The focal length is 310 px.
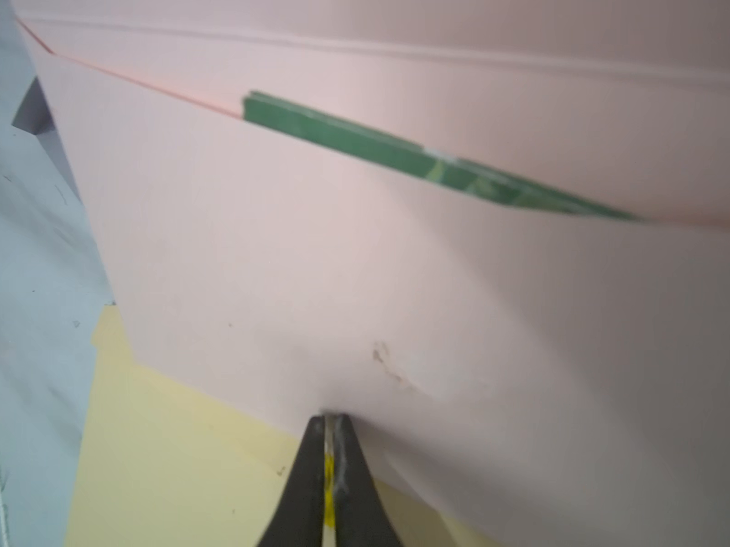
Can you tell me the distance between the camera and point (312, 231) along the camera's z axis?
0.068m

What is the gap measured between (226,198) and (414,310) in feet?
0.168

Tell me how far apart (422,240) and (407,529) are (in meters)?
0.092

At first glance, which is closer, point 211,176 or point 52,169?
point 211,176

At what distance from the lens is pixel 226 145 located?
0.208ft

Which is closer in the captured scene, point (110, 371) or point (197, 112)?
point (197, 112)

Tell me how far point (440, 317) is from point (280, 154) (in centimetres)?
4.8

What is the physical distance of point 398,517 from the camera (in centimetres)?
10.4

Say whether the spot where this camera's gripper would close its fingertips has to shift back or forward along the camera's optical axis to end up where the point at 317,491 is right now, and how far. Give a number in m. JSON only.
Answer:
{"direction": "back", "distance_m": 0.026}

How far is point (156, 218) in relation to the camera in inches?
3.17

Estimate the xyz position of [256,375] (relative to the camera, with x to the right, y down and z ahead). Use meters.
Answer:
(-0.038, 0.032, 0.102)

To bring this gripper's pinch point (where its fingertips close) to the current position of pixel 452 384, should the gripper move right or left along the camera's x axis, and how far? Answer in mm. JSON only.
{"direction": "right", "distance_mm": 33}

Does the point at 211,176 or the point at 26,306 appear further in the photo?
the point at 26,306

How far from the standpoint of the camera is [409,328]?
0.247 ft

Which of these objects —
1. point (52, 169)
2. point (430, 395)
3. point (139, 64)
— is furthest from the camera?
point (52, 169)

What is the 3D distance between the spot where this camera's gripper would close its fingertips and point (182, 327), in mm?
61

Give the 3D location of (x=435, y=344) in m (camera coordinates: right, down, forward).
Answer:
(0.016, 0.015, 0.076)

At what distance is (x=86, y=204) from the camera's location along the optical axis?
0.085m

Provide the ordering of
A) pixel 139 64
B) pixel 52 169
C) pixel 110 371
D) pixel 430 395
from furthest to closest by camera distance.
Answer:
pixel 52 169, pixel 110 371, pixel 430 395, pixel 139 64

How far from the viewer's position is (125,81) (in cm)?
6.2

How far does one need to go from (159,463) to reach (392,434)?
0.098m

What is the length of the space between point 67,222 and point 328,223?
0.174m

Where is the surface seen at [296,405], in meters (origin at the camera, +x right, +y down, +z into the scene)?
(-0.024, 0.041, 0.103)

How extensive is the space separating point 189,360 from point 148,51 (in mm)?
94

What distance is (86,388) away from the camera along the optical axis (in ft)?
0.422

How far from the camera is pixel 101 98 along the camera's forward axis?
0.217ft

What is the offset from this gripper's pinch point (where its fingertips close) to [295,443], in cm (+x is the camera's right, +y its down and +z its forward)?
(-1.5, 1.1, 1.6)
